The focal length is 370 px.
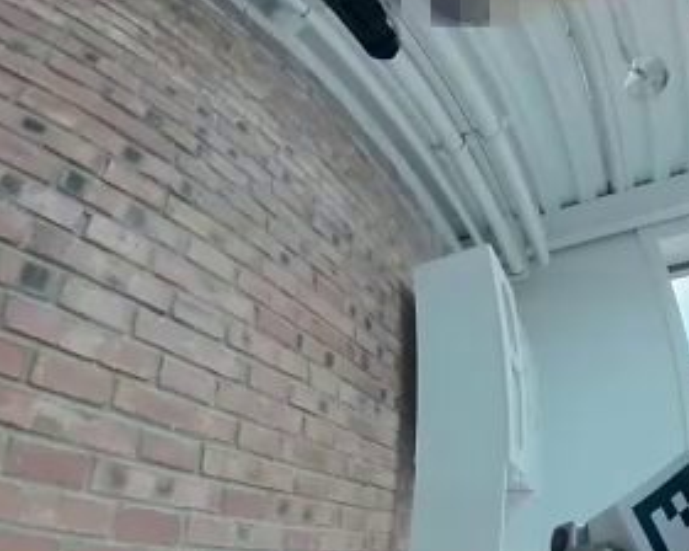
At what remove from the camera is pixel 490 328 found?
1.180 m

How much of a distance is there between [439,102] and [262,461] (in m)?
1.578

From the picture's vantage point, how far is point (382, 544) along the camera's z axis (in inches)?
37.18

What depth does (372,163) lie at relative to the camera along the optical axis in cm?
169.0

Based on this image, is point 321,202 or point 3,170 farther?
point 321,202

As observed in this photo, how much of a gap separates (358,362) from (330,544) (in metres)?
0.490

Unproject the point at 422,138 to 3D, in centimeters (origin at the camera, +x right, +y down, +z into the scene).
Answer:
(36.0, -60.9, 180.4)

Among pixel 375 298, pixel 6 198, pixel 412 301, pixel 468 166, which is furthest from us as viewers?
pixel 468 166

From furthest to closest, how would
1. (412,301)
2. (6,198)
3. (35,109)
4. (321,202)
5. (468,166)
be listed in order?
(468,166) > (412,301) > (321,202) > (35,109) > (6,198)

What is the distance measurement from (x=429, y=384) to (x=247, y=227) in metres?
0.740

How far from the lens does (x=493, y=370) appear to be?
110.6 centimetres

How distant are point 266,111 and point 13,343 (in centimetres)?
95.9

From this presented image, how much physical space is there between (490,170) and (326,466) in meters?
1.688

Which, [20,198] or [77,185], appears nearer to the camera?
[20,198]

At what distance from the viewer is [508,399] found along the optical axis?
1.039 meters

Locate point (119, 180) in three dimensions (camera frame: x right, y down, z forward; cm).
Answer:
(-36.6, -18.6, 57.7)

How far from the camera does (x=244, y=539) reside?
0.541m

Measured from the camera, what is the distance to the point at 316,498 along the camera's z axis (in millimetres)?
746

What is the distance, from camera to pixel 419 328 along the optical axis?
131.0 cm

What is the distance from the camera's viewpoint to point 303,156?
46.58 inches

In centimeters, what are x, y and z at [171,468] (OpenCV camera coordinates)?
(-25.1, 29.1, 46.9)

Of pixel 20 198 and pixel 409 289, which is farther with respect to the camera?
pixel 409 289

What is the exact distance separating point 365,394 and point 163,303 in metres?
0.669
